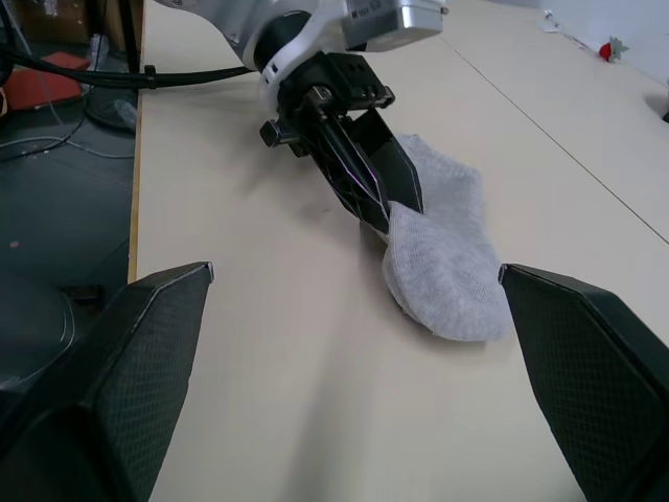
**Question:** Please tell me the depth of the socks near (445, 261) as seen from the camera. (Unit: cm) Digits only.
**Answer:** 21.8

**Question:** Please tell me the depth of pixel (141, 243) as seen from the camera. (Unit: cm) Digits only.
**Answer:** 21.1

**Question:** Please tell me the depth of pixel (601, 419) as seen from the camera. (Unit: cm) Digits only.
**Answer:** 6.4

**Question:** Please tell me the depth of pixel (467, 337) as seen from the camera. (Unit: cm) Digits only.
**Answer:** 19.6

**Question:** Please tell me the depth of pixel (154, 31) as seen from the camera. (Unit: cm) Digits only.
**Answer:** 38.5

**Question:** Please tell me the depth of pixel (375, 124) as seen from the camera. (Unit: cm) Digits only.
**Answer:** 24.7

